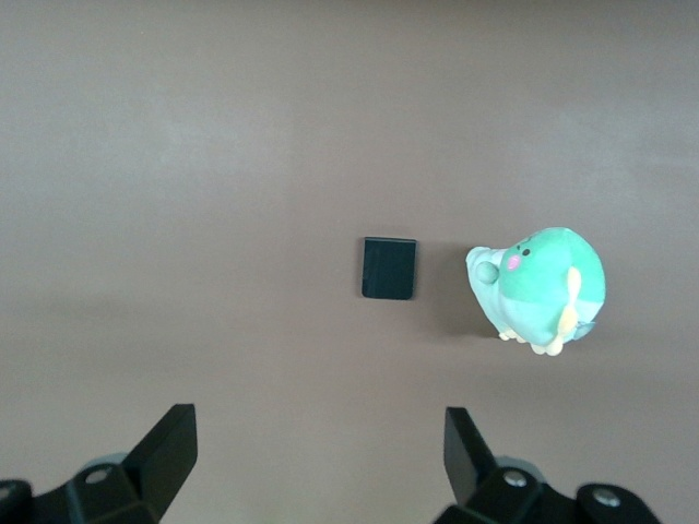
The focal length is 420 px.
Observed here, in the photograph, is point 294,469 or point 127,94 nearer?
point 127,94

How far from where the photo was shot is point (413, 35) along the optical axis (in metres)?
0.56

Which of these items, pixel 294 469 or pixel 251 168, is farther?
pixel 294 469

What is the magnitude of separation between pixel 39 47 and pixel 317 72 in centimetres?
38.9

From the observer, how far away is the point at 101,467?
5.36 inches

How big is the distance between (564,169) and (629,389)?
331mm

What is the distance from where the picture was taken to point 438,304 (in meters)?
0.60

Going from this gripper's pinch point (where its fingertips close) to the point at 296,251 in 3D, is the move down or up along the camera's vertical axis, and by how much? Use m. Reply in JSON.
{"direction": "up", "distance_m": 0.077}

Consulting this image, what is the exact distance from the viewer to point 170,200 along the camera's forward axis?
23.63 inches

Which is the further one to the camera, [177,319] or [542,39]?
[177,319]

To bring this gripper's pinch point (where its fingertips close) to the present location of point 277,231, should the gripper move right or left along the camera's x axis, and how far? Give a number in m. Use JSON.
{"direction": "left", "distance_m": 0.094}

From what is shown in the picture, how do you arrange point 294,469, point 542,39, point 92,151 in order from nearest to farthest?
point 542,39 < point 92,151 < point 294,469

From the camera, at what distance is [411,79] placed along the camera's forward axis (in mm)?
566

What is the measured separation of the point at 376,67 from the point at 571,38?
0.26 m

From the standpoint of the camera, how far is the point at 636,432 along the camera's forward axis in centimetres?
61.2

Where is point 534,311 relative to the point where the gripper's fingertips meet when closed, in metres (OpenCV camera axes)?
(0.194, -0.012, 0.259)

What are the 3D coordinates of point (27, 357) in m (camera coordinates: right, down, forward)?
(-0.495, 0.143, 0.638)

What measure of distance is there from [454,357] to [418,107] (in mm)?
354

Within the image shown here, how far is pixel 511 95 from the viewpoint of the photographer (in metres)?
0.56

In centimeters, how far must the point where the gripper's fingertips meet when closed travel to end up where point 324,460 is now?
53.3

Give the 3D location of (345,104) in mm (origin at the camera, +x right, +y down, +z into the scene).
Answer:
(-9, -217, 574)

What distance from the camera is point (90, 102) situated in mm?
588

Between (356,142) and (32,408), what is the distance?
640mm

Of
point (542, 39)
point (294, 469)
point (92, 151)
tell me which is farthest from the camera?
point (294, 469)

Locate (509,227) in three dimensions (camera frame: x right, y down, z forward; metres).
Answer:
(0.218, -0.050, 0.584)

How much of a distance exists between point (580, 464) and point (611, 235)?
34.1 cm

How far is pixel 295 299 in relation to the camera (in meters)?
0.61
